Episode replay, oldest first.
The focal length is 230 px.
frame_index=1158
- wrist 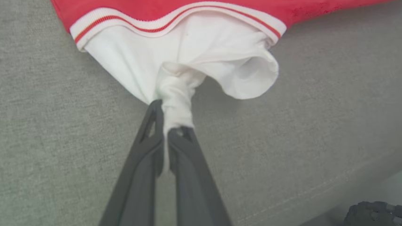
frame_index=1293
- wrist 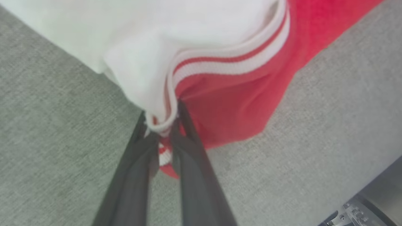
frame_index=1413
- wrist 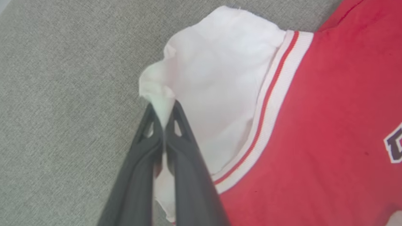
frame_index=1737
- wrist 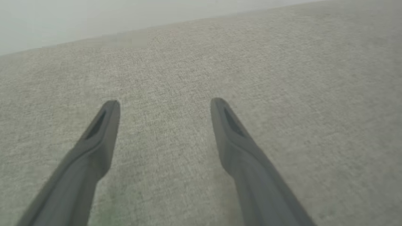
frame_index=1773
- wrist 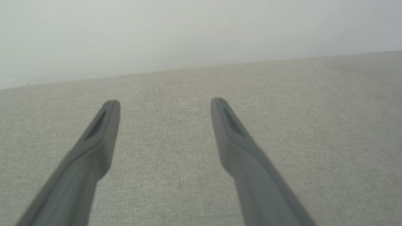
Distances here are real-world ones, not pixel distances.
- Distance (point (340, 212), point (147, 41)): 519 mm
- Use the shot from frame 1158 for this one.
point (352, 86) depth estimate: 217 mm
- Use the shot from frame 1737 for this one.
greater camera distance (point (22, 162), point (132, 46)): point (132, 46)
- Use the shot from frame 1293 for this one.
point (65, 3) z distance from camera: 85 mm
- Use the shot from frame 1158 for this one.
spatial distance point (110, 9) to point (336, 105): 197 mm
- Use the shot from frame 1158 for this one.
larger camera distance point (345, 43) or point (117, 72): point (345, 43)
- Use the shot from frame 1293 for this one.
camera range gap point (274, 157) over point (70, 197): 23 mm
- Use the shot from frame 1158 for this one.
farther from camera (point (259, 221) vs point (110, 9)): point (259, 221)
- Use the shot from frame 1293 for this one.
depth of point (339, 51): 127 mm
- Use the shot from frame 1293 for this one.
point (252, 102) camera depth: 113 mm
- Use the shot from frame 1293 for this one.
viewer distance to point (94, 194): 120 mm
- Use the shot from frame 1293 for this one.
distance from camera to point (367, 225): 417 mm
